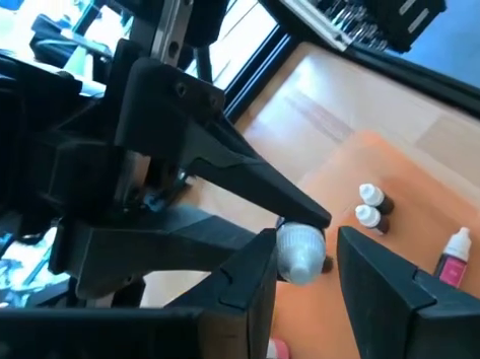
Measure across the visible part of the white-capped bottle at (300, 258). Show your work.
Physical size ≈ 2.1 cm
Endpoints: (300, 223), (300, 284)
Apparent size = 284 - 223 = 61 px
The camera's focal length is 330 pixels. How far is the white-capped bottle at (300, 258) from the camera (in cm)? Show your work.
Depth = focal length × physical size / apparent size = 330 × 2.1 / 61 = 11.4 cm
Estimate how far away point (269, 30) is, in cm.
57.0
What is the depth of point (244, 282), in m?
0.07
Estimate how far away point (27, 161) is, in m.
0.12
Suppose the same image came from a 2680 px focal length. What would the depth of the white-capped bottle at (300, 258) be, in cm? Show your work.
Depth = focal length × physical size / apparent size = 2680 × 2.1 / 61 = 92.3 cm
